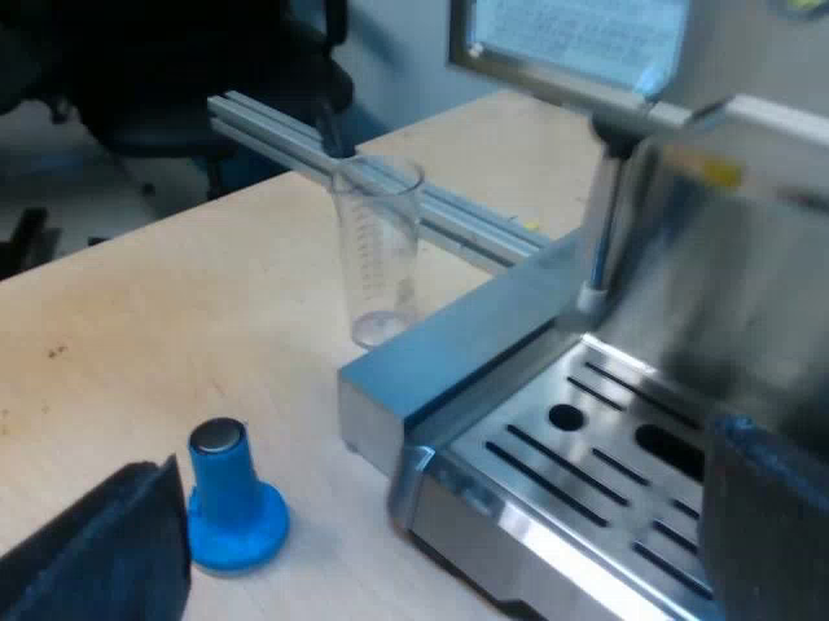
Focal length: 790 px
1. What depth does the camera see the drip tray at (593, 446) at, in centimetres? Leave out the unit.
36.1
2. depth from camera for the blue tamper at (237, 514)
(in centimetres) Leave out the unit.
36.3
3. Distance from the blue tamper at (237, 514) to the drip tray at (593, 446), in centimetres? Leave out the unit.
16.5
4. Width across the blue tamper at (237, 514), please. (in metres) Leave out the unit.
0.042
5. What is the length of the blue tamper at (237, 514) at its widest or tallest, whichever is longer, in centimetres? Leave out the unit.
7.1
